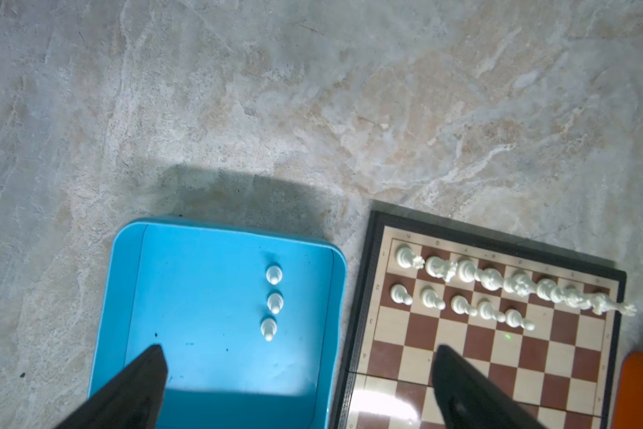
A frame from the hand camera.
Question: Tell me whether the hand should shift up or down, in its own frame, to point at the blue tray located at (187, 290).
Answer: In the end effector's frame, pointing straight at the blue tray located at (187, 290) requires the gripper to move down.

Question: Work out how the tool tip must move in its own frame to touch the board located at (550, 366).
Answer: 263 millimetres to the right, 186 millimetres down and 121 millimetres forward.

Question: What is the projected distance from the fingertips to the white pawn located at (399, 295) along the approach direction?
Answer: About 133 millimetres, forward only.

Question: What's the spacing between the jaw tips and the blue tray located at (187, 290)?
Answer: Around 204 millimetres, I'd say.

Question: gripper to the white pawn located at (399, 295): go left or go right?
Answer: My answer: right.

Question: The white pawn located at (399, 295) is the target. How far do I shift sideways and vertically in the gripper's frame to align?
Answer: It's 97 millimetres to the right and 106 millimetres down in the gripper's frame.

